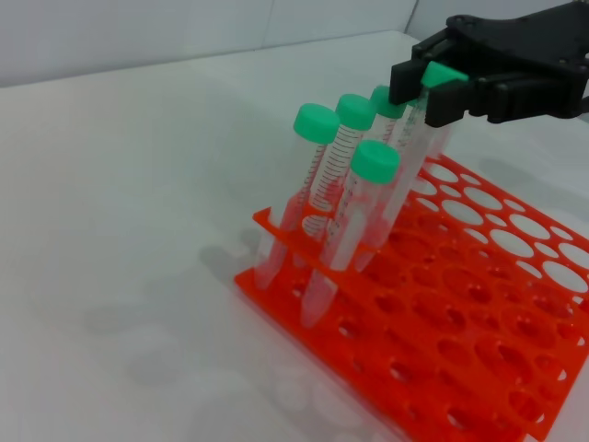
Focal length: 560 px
What's the camera depth reading for the test tube @ 375,163? Round it.
Answer:
10 inches
Estimate, in the real 3D scene, the distance from the test tube @ 375,163 to the orange rack @ 458,333. Round it.
Answer:
4 inches
